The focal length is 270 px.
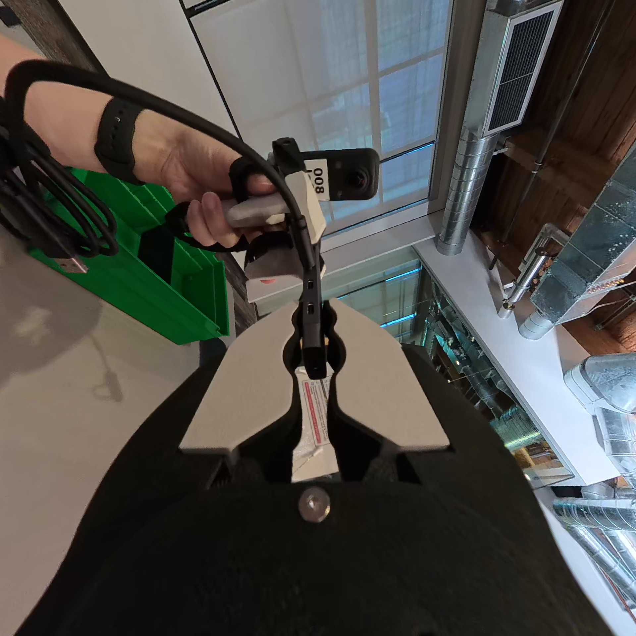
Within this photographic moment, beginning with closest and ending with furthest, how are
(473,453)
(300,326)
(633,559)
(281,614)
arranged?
(281,614) → (473,453) → (300,326) → (633,559)

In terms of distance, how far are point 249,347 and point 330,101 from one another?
10.343ft

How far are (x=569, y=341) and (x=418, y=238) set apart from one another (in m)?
1.966

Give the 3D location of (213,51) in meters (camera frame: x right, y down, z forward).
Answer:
(-0.800, -2.044, 2.050)

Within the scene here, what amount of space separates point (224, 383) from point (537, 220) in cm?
387.3

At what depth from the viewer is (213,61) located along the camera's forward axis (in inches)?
82.35

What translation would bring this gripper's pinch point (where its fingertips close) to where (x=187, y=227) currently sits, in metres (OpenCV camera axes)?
(-0.107, -0.068, 0.076)

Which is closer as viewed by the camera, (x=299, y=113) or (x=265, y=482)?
(x=265, y=482)

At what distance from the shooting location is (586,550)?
2.428 metres

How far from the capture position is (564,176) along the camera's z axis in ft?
7.005

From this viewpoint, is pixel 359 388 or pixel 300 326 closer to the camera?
pixel 359 388

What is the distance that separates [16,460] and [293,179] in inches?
13.42

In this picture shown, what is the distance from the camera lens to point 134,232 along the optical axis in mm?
506

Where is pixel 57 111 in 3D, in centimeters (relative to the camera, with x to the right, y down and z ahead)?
(-19.7, -15.6, 20.2)

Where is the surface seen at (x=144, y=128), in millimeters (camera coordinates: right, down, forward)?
(-138, -151, 212)

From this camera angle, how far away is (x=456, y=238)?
3.220 meters

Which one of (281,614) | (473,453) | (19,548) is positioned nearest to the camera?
(281,614)

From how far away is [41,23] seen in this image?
154.0 centimetres

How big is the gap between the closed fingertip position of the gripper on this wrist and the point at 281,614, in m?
0.118

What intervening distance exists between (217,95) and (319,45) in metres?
0.928

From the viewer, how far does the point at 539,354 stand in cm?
259.4

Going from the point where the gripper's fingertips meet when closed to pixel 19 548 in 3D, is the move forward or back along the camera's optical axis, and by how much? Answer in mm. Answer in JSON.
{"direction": "forward", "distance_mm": 78}

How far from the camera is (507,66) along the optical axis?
180.5 centimetres

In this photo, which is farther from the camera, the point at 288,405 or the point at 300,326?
the point at 300,326

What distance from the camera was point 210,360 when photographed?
90 mm

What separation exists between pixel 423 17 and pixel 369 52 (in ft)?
1.569

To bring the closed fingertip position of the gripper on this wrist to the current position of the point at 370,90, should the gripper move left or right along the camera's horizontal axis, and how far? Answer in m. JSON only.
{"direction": "right", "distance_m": 0.500}
